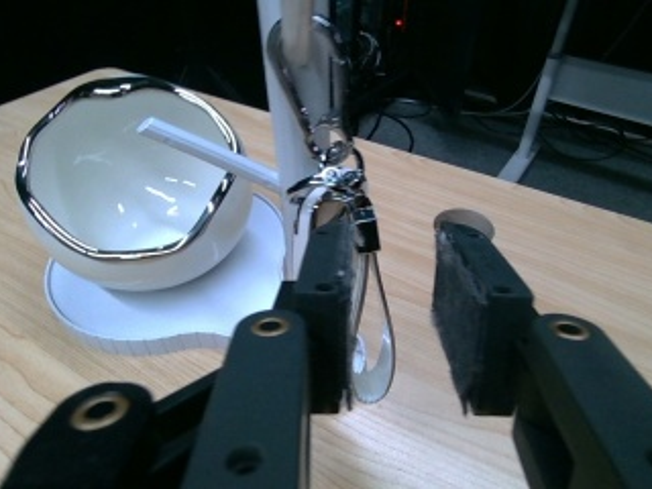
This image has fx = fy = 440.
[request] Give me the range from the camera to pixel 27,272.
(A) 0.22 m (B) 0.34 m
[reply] B
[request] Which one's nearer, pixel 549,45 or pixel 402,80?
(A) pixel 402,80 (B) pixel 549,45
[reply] B
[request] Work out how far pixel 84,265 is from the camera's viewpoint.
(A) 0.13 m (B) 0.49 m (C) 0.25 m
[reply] C
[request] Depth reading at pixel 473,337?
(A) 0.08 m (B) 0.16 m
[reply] A
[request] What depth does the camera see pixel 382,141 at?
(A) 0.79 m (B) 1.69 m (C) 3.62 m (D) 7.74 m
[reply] B
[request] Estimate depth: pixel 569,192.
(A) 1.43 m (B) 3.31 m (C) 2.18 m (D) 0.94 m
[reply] A
